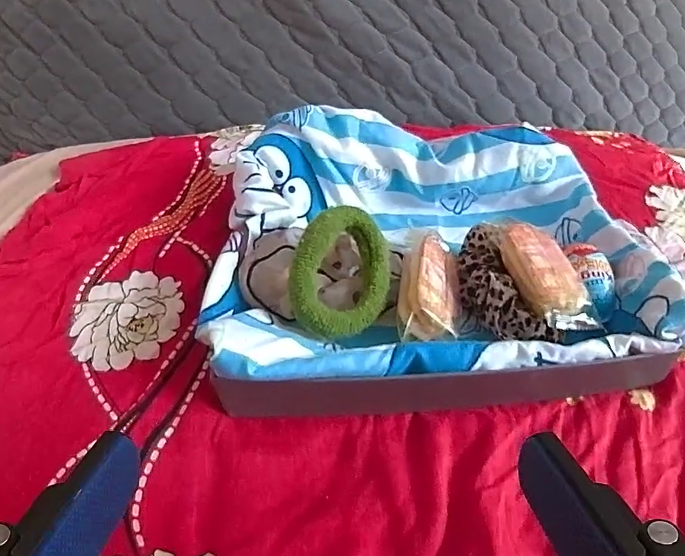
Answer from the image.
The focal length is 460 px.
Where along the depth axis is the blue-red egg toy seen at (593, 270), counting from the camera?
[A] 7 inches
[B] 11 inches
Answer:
B
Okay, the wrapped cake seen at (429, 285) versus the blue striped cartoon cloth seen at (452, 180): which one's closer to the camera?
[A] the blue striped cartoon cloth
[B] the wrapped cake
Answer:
B
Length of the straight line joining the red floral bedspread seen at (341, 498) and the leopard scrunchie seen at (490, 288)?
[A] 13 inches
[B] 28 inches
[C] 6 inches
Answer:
C
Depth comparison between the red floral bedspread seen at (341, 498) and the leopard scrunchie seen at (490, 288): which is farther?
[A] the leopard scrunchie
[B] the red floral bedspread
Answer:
A
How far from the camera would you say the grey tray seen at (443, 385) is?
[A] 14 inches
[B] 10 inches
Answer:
B
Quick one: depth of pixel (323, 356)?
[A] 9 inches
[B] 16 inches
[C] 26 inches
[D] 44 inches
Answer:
A
